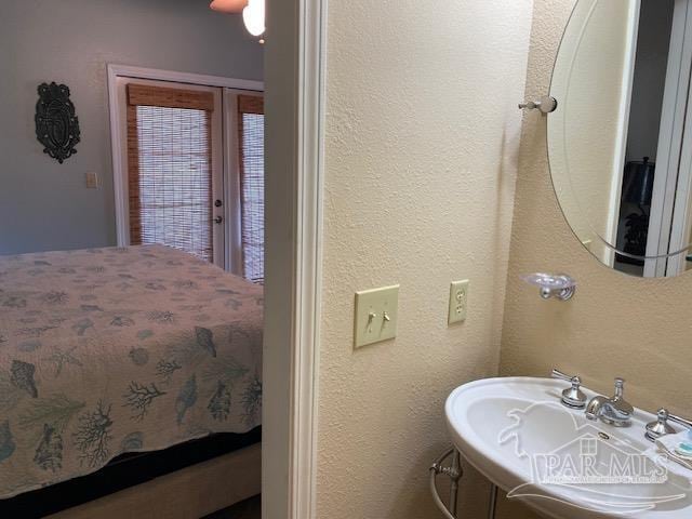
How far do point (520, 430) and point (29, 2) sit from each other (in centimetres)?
398

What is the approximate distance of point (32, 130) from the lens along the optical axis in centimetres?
357

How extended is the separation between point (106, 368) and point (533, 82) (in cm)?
143

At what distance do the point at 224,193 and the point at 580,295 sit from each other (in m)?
3.73

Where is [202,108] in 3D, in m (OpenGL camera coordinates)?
(-1.17, 1.23, -4.22)

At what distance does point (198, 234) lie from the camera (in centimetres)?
441

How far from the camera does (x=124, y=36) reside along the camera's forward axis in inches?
149

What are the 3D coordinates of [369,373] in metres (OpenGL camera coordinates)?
(0.05, -0.22, -1.02)

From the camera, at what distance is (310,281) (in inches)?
34.0

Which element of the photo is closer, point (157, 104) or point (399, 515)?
point (399, 515)

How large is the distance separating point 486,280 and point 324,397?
1.72ft

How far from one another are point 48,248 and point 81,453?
8.89ft

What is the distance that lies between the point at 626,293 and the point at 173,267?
2247mm

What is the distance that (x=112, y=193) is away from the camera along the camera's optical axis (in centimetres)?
393

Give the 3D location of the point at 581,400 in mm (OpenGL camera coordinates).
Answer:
(495, -297, -1089)

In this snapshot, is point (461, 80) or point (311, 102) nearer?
point (311, 102)

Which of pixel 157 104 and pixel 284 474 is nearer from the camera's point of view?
pixel 284 474

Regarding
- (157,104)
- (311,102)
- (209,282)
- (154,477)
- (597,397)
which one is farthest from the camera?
(157,104)

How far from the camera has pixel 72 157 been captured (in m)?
3.73

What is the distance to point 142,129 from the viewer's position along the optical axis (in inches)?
157

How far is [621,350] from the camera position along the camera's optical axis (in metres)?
1.09

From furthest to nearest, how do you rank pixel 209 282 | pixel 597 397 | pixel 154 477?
pixel 209 282 > pixel 154 477 > pixel 597 397

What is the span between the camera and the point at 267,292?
92 cm
